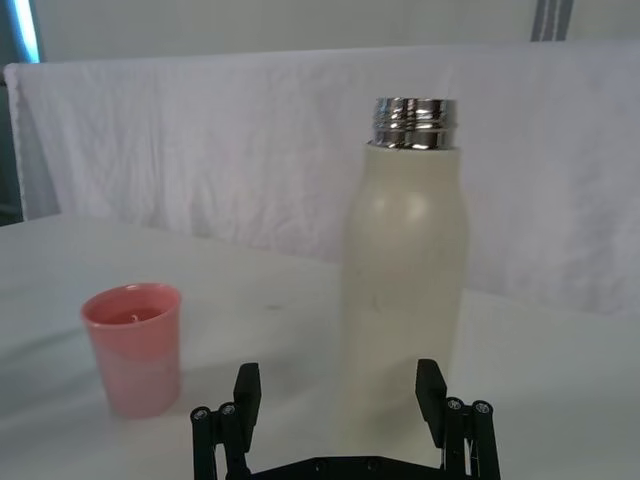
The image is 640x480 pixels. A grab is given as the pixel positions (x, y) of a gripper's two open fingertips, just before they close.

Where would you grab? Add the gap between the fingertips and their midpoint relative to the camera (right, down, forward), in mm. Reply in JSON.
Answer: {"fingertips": [[69, 352], [197, 324]], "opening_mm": 89, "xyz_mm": [-139, 69, 294]}

